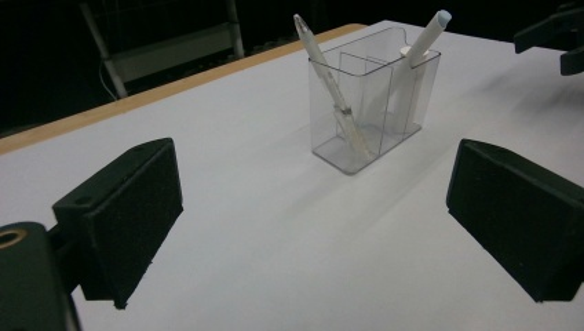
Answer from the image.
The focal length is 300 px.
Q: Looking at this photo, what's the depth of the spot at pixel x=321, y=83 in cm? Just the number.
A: 26.3
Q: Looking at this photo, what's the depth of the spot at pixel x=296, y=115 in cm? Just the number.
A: 39.4
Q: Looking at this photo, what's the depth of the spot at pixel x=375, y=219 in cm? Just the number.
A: 25.0
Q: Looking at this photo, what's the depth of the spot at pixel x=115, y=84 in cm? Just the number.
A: 157.3
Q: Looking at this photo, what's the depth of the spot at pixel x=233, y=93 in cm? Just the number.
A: 45.9
